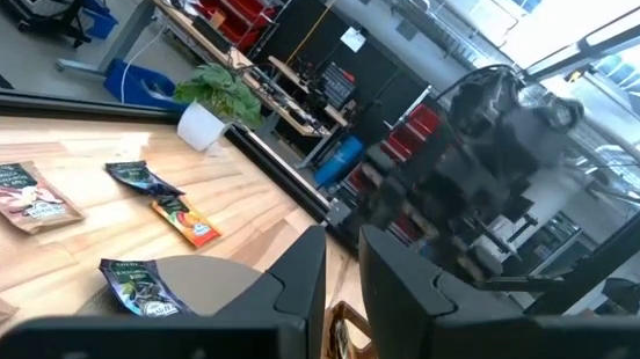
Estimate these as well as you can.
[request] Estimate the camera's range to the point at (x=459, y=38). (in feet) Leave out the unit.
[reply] 14.3
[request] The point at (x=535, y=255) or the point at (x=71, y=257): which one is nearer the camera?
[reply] point at (x=71, y=257)
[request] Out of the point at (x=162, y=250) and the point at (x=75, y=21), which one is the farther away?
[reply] point at (x=75, y=21)
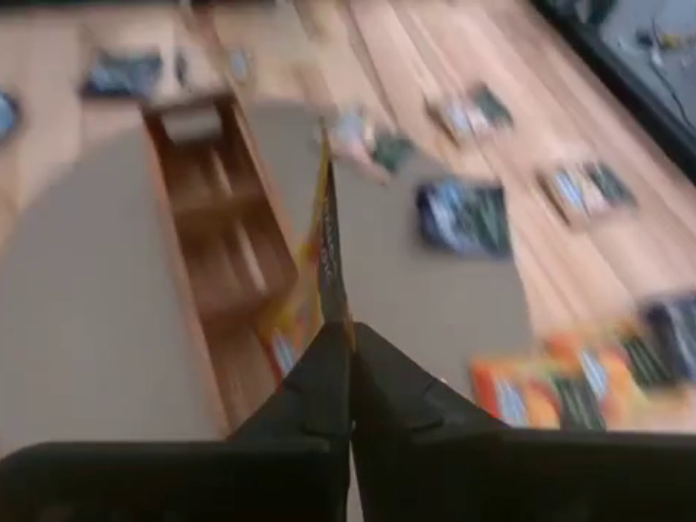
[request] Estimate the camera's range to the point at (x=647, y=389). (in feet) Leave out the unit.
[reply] 1.1
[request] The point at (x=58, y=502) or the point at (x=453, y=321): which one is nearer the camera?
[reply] point at (x=58, y=502)
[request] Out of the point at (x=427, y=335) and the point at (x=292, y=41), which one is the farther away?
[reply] point at (x=292, y=41)
